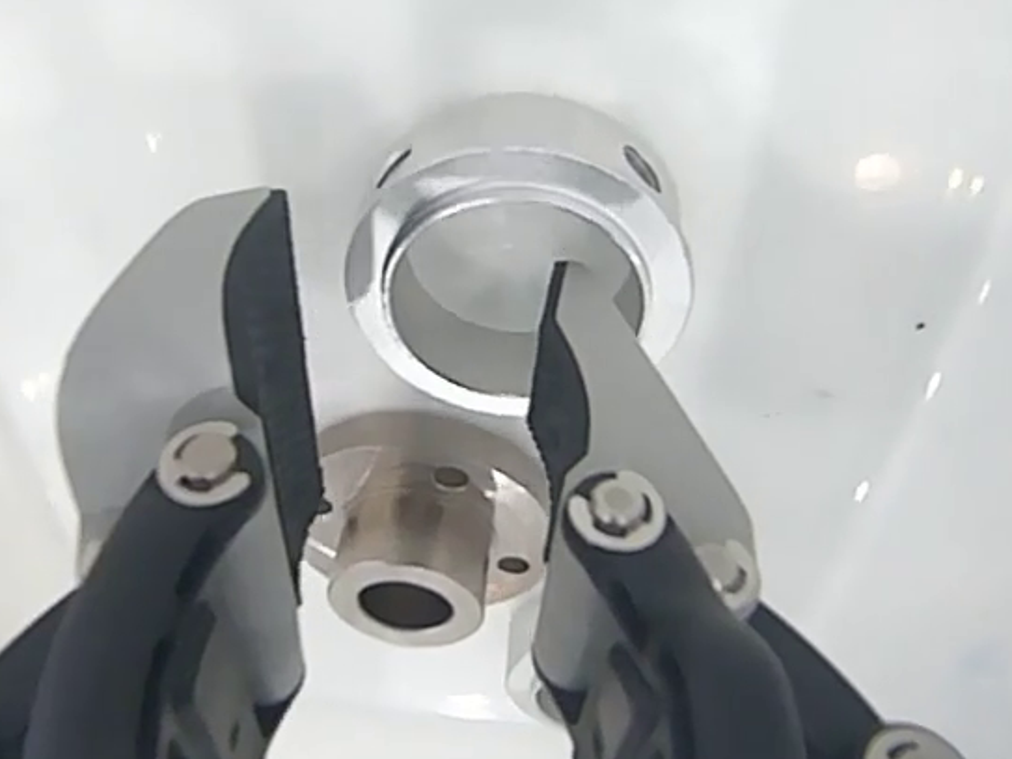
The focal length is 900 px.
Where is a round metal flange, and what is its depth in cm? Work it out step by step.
Location: (494, 193)
Endpoints: (354, 312), (671, 187)
Apparent span = sqrt((671 - 354)^2 + (312 - 187)^2) = 341 px
Actual span: about 5.0 cm
Depth = focal length * actual span / apparent span = 900 * 5.0 / 341 = 13.2 cm
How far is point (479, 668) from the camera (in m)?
0.230
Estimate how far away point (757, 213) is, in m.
0.130
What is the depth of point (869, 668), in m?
0.205
